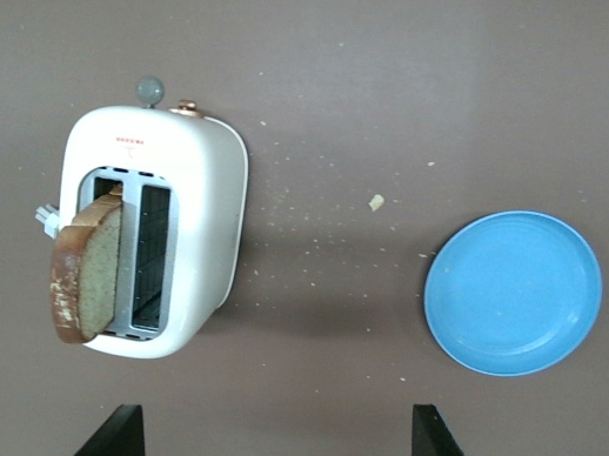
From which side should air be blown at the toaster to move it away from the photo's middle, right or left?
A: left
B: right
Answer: B
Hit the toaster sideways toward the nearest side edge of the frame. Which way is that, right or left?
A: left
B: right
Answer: A
